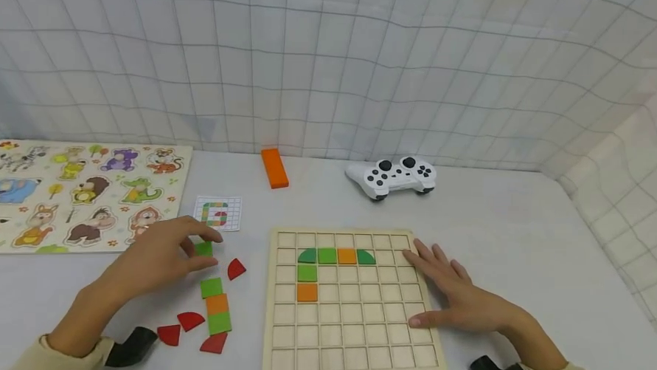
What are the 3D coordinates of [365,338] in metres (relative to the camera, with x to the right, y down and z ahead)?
(0.047, 0.213, 0.450)

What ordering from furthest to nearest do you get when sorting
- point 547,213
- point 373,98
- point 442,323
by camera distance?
point 547,213 > point 373,98 > point 442,323

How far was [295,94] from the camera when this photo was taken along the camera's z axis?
0.55m

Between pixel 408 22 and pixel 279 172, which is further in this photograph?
pixel 279 172

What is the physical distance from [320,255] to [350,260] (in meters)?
0.04

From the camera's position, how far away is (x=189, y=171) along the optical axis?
23.08 inches

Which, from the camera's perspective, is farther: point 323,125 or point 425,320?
point 323,125

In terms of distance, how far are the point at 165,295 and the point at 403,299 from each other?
1.019 feet

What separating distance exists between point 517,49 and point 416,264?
0.38 metres

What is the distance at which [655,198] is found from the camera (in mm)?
501

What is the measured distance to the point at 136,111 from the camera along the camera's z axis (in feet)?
1.83

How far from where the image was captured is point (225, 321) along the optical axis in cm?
44.0

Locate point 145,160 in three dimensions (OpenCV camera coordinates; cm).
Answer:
(-30.1, -4.5, 58.5)

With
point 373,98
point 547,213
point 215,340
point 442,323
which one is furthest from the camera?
point 547,213

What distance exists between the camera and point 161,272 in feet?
1.26

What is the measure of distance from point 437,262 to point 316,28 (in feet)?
1.33

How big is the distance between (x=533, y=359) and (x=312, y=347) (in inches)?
9.85

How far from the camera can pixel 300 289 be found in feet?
1.57

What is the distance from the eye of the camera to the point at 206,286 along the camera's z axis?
0.47 metres

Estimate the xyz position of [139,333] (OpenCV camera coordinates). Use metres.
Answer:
(-0.203, 0.176, 0.386)

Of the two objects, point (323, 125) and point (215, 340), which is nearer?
point (215, 340)

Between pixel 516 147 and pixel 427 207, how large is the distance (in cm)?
22.8

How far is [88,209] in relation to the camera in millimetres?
511
